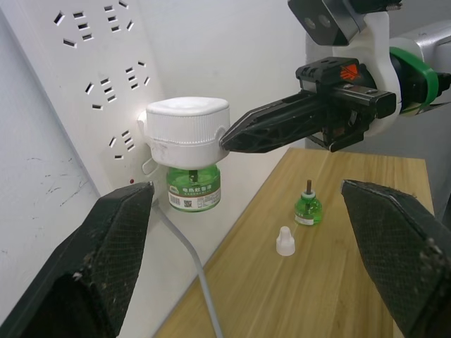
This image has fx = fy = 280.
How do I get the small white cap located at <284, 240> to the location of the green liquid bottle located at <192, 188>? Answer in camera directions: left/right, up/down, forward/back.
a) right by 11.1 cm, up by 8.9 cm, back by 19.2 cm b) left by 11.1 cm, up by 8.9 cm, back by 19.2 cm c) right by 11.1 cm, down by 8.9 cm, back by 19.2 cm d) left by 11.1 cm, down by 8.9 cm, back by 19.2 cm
b) left by 11.1 cm, up by 8.9 cm, back by 19.2 cm
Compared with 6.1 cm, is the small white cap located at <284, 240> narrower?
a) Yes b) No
a) Yes
